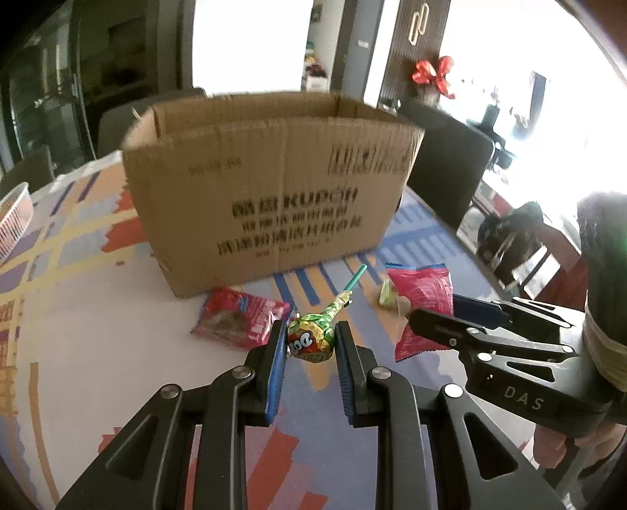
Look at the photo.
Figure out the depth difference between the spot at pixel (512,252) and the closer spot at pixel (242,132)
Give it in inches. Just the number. 12.1
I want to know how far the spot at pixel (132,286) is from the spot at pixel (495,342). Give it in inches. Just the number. 12.2
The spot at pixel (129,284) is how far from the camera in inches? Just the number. 8.2
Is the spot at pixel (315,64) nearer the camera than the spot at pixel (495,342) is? No
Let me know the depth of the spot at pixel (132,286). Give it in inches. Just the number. 8.1
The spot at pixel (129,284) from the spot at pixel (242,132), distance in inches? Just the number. 8.1
